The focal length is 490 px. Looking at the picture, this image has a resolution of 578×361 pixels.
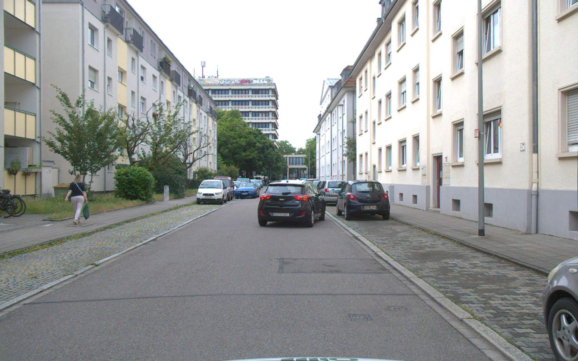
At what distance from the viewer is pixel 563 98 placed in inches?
447

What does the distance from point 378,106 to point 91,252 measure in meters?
25.2

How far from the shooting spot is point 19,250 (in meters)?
10.6

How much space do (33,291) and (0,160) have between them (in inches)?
712

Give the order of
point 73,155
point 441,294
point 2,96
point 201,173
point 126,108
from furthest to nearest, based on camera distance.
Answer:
point 201,173 → point 126,108 → point 73,155 → point 2,96 → point 441,294

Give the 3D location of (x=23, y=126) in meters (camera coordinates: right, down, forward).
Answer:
(-13.47, -2.45, 24.22)

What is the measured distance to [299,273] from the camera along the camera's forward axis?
779cm

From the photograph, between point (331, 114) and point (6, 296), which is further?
point (331, 114)

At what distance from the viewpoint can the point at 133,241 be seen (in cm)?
1288

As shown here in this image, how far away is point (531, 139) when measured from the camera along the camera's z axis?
40.7ft

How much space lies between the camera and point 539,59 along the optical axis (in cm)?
1223

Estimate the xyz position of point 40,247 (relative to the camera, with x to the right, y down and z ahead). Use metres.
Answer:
(-5.92, 1.55, 11.35)

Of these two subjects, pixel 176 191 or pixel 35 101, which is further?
pixel 176 191

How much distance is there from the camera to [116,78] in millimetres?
37628

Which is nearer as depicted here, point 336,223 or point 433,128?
point 336,223

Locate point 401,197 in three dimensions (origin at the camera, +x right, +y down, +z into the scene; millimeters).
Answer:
(5735, 1018, 25974)

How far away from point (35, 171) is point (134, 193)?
511 cm

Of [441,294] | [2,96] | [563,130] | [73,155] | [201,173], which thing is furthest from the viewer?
[201,173]

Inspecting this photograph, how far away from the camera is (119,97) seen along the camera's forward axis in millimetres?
38406

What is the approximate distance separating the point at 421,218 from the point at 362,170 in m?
23.8

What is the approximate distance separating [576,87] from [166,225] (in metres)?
12.8

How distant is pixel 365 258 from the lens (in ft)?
30.6

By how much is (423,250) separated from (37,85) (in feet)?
75.4
